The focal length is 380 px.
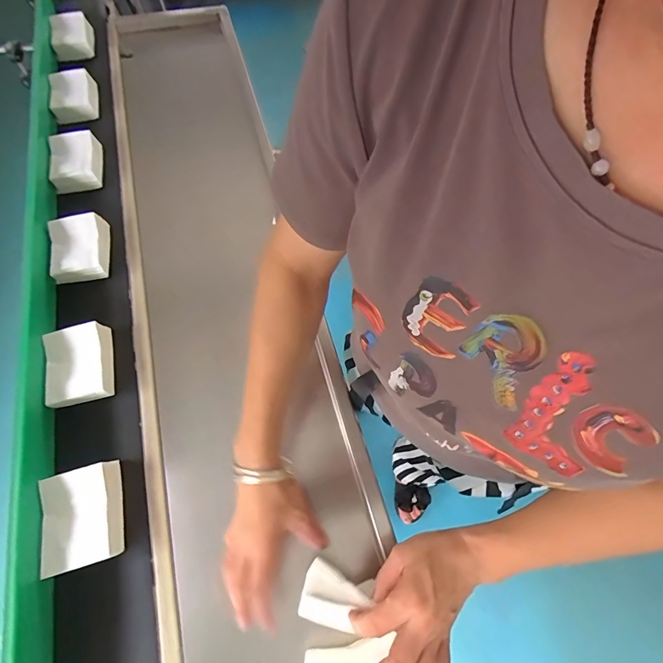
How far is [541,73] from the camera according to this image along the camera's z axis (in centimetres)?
14.3

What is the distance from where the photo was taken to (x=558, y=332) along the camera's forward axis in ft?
0.636

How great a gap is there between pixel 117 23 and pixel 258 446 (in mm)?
983

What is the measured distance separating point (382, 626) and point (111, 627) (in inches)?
12.21

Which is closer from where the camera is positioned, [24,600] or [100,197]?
[24,600]

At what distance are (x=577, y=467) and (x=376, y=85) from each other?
0.228 m

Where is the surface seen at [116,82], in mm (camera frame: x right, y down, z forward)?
(-442, -512, 788)

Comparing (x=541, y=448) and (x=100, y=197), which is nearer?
(x=541, y=448)

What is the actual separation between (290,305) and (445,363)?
19.8 centimetres

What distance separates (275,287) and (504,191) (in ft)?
0.815

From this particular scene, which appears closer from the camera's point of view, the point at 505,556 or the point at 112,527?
the point at 505,556

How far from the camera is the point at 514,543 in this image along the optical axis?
34.2cm

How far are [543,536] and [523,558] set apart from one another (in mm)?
27

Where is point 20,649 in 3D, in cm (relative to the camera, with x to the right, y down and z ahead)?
(-29.3, 30.0, 36.2)

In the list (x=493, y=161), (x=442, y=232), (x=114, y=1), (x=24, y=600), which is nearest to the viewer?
(x=493, y=161)

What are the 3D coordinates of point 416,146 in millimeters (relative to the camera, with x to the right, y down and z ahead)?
(41, -90, 187)

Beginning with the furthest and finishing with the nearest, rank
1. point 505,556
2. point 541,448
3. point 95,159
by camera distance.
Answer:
point 95,159
point 505,556
point 541,448

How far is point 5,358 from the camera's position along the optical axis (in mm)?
1465

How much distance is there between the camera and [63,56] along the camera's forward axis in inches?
30.96

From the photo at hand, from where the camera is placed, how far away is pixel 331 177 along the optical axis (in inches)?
9.98

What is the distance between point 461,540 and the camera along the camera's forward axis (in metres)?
0.353

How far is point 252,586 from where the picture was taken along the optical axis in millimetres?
363

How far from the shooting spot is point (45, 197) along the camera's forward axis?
0.623 metres
